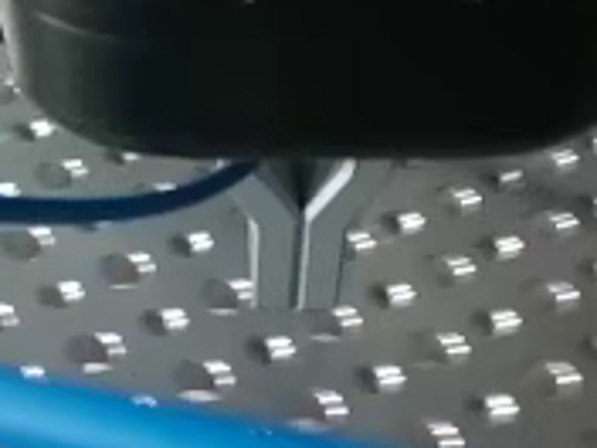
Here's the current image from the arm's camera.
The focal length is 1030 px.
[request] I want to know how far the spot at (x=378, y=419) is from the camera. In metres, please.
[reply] Roughly 0.179 metres.
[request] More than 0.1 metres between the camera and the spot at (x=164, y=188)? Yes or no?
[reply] yes
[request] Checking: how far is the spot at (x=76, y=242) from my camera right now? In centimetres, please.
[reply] About 19.6 centimetres from the camera.
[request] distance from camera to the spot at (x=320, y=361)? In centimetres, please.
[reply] Its depth is about 18.6 centimetres.
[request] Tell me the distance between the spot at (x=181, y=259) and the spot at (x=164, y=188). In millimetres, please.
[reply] I'd say 18 millimetres.
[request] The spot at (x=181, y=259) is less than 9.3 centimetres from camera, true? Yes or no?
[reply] no
